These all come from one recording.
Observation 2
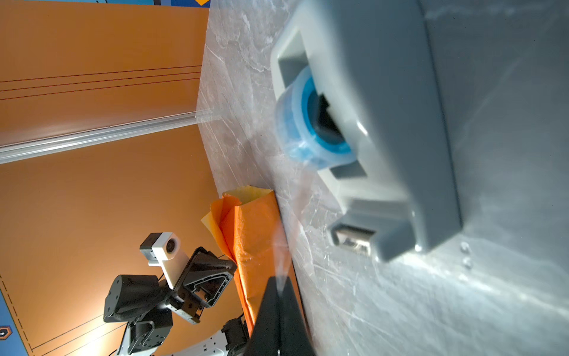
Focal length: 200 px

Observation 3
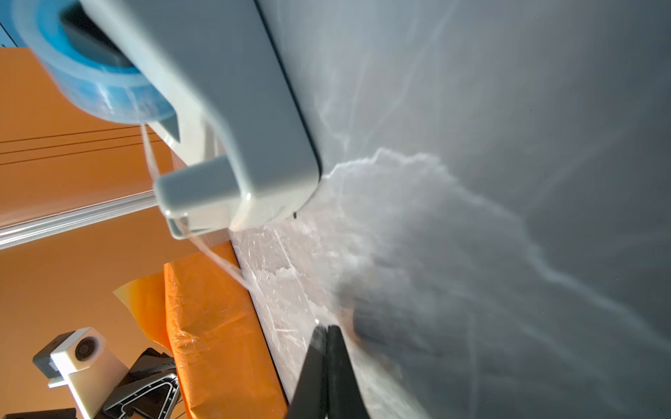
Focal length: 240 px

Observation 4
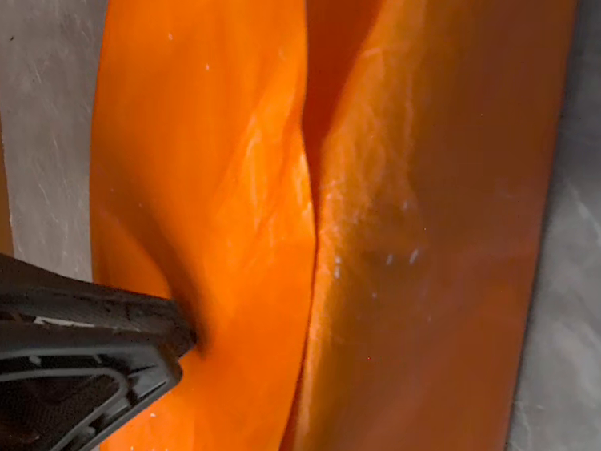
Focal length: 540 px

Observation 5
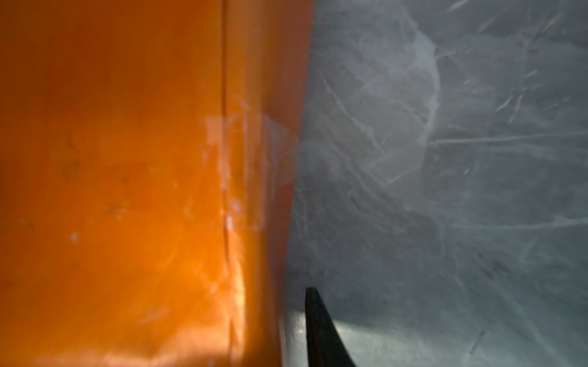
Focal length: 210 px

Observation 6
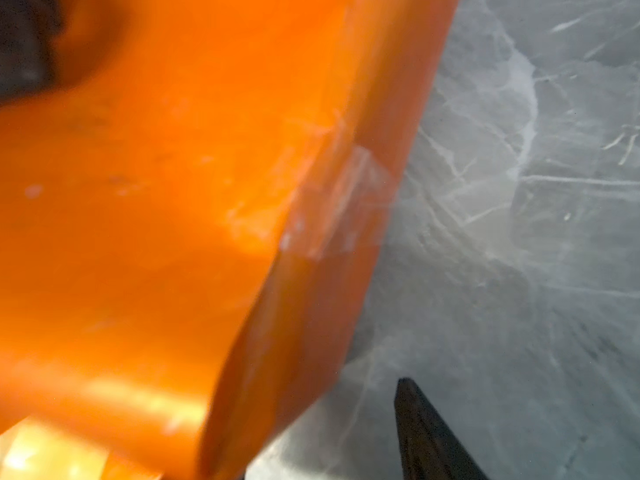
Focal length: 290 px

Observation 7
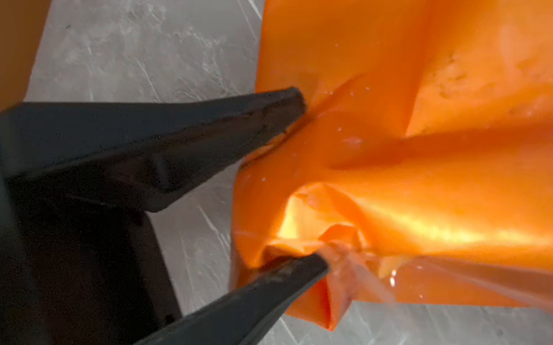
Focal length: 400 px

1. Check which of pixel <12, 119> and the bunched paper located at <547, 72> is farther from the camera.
pixel <12, 119>
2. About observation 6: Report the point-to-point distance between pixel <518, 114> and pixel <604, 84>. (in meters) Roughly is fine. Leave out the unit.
0.03
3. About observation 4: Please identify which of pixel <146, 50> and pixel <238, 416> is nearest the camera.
pixel <238, 416>
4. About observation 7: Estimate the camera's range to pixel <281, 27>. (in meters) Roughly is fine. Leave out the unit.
0.15
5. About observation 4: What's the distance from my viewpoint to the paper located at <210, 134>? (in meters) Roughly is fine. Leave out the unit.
0.13
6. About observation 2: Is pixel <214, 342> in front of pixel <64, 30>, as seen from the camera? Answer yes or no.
No.
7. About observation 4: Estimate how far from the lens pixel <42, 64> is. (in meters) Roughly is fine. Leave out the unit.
0.51
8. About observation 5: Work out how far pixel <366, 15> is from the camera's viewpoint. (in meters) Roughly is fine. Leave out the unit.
0.11
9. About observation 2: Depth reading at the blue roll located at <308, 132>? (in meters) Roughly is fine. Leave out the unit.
0.08
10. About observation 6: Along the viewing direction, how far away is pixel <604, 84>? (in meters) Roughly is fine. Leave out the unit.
0.11
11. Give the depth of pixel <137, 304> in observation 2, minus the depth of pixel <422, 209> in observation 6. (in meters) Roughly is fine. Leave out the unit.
0.22
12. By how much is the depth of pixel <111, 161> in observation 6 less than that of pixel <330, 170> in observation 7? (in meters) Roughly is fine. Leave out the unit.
0.05
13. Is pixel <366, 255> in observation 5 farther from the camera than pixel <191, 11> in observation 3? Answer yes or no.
Yes.
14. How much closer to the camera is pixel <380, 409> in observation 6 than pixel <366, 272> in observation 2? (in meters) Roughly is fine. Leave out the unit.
0.05
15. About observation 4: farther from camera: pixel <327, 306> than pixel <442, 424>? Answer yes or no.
No.
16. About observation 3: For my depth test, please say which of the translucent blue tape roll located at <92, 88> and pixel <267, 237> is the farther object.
pixel <267, 237>
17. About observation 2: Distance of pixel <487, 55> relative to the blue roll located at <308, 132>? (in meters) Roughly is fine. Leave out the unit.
0.07
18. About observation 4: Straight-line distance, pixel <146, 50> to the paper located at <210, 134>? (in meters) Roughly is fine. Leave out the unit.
0.04
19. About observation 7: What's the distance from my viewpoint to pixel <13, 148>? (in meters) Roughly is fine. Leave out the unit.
0.11
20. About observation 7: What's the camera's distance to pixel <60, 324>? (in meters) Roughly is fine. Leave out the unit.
0.11
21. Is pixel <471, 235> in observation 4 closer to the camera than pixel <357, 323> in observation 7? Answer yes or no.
Yes.
